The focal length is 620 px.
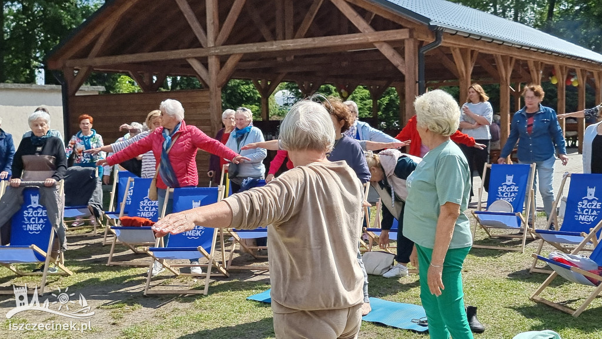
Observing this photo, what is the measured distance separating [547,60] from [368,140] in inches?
465

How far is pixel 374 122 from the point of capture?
1986cm

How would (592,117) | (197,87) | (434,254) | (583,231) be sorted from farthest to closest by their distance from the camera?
(197,87), (592,117), (583,231), (434,254)

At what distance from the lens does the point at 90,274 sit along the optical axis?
6207mm

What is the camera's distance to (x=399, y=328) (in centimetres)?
425

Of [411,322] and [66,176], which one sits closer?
[411,322]

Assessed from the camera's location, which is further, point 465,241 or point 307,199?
point 465,241

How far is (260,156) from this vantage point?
704 centimetres

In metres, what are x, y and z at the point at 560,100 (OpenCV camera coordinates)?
(7.64, -2.03, 18.20)

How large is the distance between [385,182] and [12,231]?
12.4ft

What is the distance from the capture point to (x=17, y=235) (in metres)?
5.95

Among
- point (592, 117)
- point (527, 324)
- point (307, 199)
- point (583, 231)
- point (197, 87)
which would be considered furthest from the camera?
point (197, 87)

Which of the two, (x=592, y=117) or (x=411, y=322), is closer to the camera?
(x=411, y=322)

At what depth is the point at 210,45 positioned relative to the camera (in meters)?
12.0

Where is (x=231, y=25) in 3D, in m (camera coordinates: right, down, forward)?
(-1.33, -2.76, 11.80)

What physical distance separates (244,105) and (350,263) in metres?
29.3

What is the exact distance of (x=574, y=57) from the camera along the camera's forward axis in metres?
17.4

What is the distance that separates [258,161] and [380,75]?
15670mm

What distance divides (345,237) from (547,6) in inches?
1718

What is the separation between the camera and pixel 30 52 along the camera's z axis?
25531mm

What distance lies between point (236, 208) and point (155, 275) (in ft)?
14.6

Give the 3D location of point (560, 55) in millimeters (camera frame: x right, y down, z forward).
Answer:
(6789, -2976, 16172)

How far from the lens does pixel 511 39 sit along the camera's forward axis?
42.5 feet
